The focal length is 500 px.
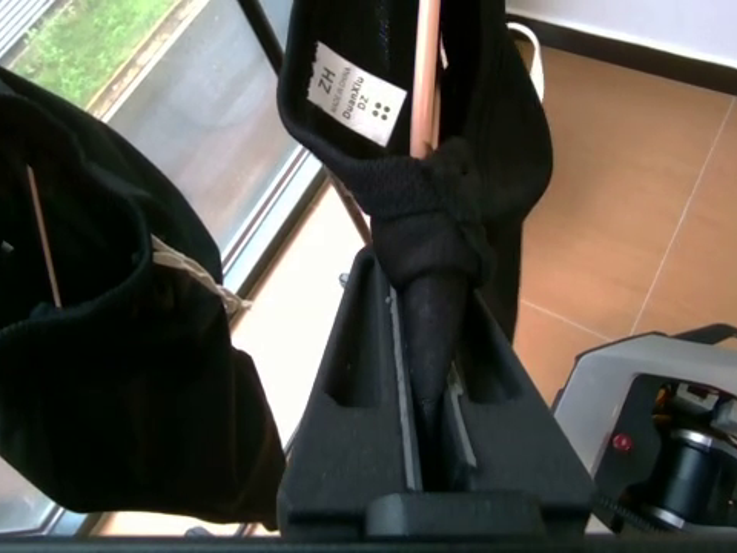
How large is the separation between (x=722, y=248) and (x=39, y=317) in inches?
57.06

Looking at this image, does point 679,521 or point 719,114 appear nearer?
point 679,521

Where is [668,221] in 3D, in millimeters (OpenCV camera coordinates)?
(789, -144, 1302)

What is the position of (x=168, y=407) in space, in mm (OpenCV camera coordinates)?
(-169, 110, 417)

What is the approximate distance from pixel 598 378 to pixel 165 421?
32.51 inches

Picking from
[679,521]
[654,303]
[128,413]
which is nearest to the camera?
[128,413]

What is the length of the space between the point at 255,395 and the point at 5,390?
14.54 inches

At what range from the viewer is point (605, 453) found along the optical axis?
90.5cm

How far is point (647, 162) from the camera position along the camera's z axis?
1378mm

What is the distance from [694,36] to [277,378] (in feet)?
4.716

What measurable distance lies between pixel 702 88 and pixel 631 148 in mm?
272

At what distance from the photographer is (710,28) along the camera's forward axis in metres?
1.257

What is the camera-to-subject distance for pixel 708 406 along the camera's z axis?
0.967 meters

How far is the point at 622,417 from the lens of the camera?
0.923 m

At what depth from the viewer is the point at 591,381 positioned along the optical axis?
3.148ft

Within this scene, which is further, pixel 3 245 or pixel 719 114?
pixel 719 114

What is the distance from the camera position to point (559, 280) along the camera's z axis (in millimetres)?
1312

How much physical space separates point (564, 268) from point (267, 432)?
0.986 m

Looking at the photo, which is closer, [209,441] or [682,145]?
[209,441]

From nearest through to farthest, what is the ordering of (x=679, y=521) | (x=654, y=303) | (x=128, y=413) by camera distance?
1. (x=128, y=413)
2. (x=679, y=521)
3. (x=654, y=303)

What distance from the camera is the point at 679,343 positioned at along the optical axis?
94.6cm

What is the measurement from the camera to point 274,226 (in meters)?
1.496

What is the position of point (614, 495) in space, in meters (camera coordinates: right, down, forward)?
(0.438, 0.390, 0.880)
